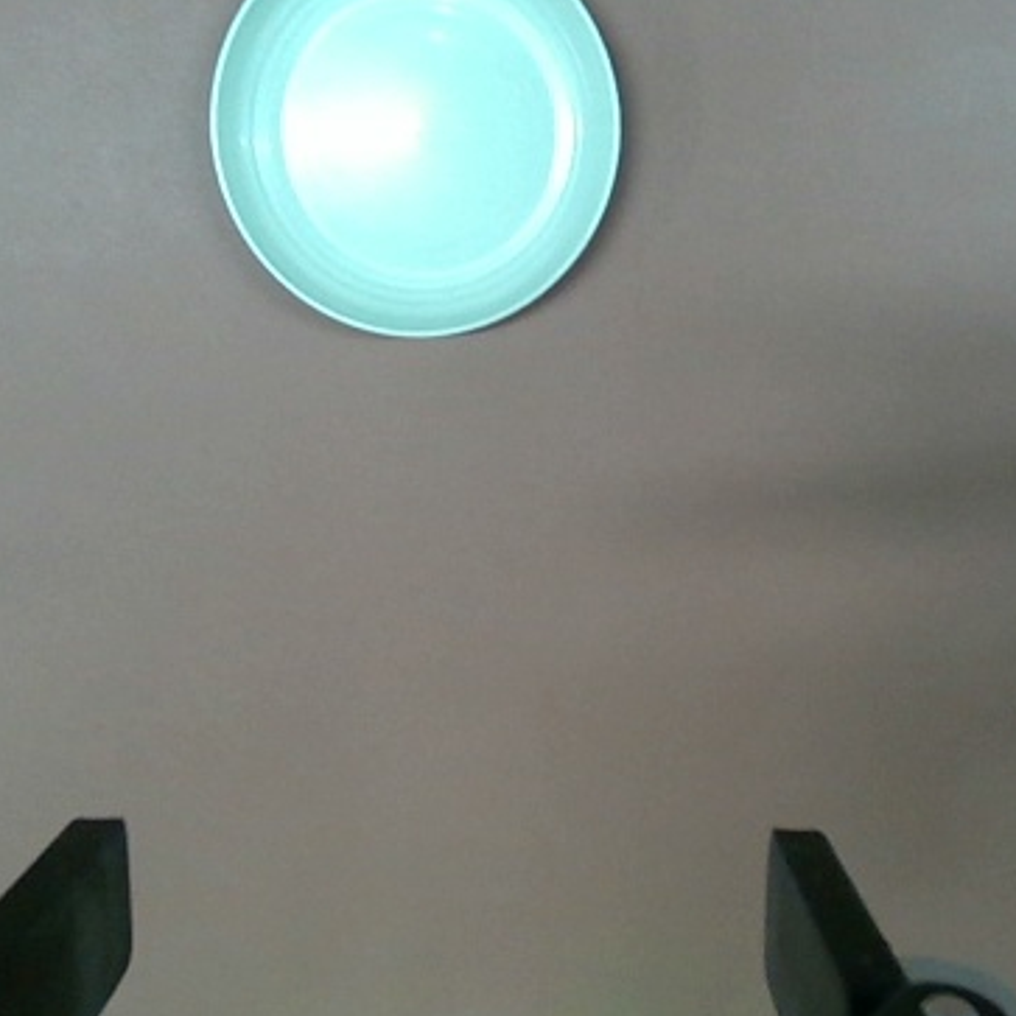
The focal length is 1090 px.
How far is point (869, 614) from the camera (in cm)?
60.8
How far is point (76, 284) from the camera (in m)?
0.572
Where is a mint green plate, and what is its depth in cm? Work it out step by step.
Pixel: (412, 85)
Endpoints: (211, 123), (619, 123)
Size in pixels = 619 - 211 = 408 px
Real size ≈ 19.9 cm
Depth = focal length · real size / size in pixels = 1090 · 19.9 / 408 = 53.2 cm
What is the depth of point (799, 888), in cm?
13.1
